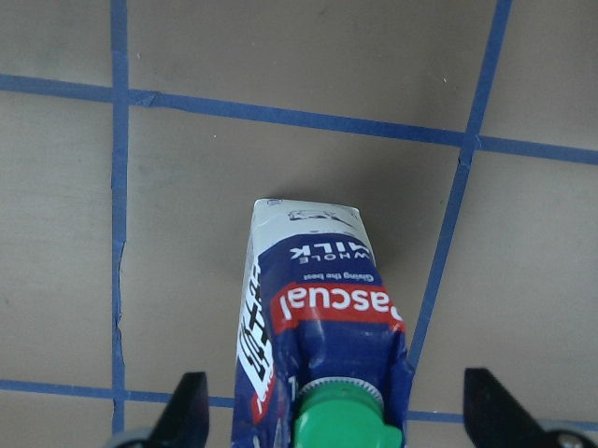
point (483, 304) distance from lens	13.6 inches
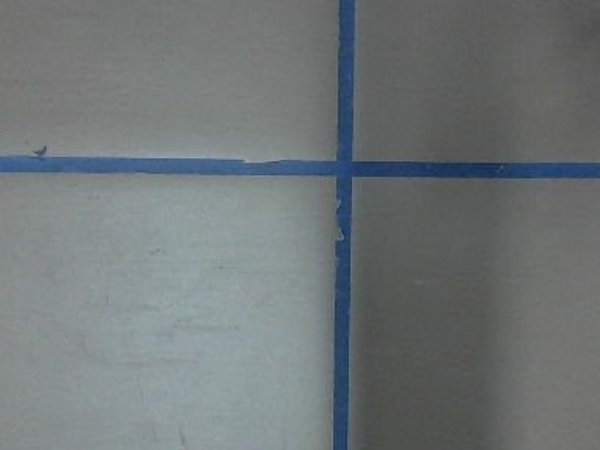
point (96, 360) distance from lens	19.0 inches
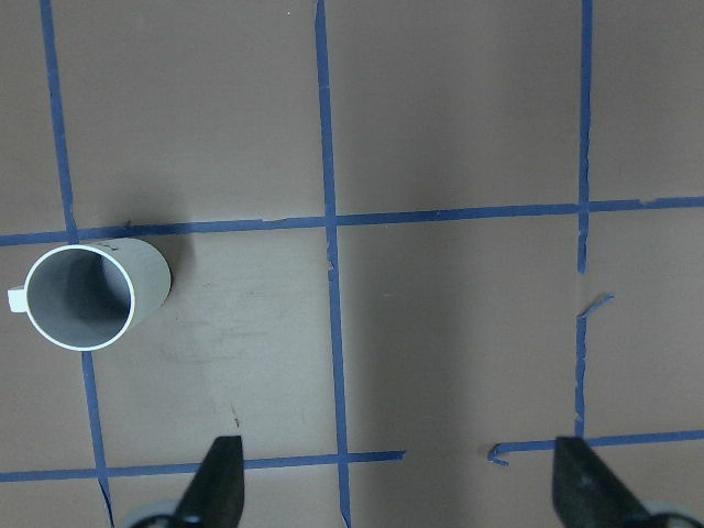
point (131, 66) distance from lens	17.8 inches
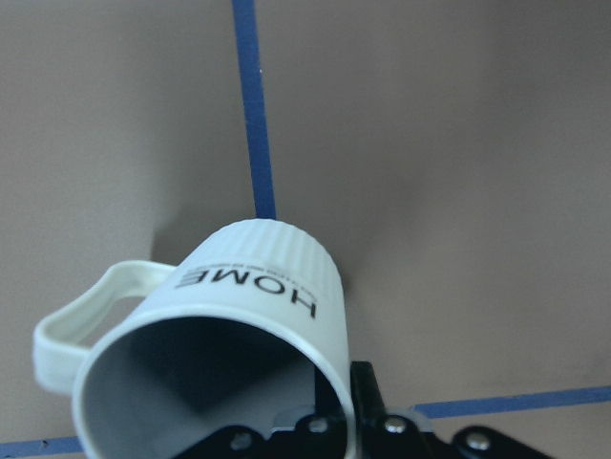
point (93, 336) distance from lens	9.2 inches
